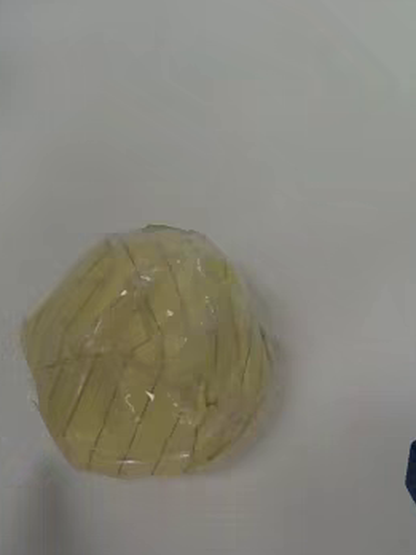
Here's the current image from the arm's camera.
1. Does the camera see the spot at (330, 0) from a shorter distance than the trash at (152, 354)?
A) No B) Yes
A)
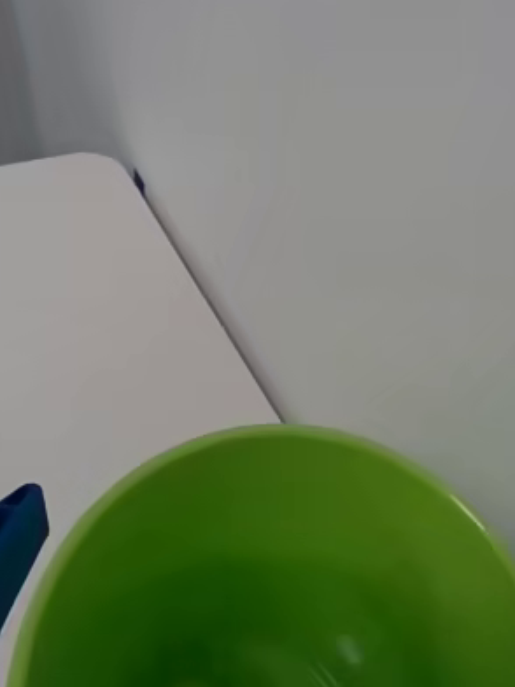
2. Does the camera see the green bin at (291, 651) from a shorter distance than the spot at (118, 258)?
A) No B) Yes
B)
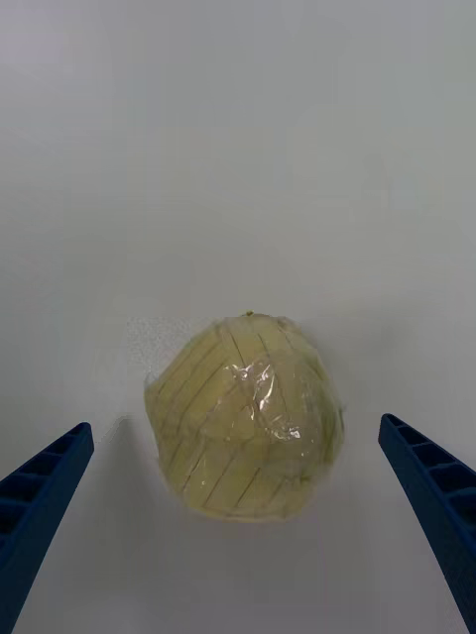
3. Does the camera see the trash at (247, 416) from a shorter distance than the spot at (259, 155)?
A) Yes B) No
A)
